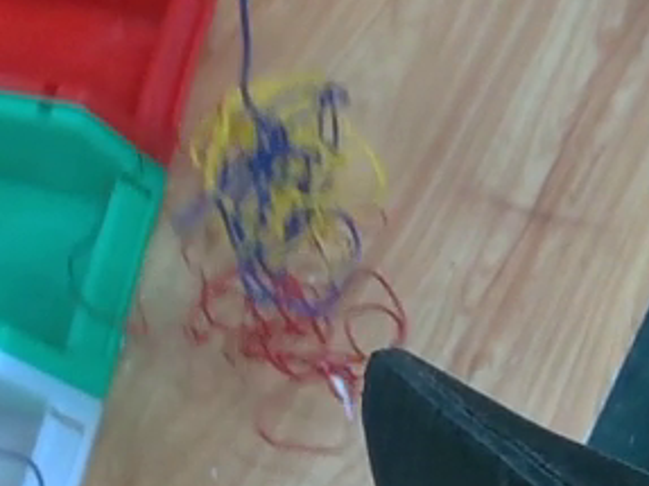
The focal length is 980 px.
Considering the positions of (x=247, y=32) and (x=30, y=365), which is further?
(x=247, y=32)

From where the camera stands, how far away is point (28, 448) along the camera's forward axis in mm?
452

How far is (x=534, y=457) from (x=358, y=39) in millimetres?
483

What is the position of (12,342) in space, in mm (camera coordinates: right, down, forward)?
(-132, 43, 401)

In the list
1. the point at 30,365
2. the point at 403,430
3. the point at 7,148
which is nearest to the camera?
the point at 403,430

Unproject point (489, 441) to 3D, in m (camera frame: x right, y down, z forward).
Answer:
(0.017, 0.021, 0.110)

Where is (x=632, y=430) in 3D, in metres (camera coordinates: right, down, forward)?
(0.139, 0.088, 0.503)

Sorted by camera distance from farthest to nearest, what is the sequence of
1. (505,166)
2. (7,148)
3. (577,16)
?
(577,16) > (505,166) > (7,148)

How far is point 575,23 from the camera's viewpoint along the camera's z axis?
1.925 feet

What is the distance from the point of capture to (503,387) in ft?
1.633

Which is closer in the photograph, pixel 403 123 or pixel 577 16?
pixel 403 123

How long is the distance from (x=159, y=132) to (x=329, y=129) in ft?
0.335

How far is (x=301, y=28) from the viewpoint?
568mm

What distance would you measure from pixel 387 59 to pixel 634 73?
0.130 meters

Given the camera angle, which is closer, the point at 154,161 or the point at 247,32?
the point at 154,161

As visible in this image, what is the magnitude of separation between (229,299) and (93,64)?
6.30 inches

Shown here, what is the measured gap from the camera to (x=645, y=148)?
0.559m

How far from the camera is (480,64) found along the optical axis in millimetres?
569

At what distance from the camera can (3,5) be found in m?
0.551

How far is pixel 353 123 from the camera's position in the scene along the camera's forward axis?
0.547 meters

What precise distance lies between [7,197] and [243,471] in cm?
18.8

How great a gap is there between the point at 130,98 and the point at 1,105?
10.4cm

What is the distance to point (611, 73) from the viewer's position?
576 millimetres
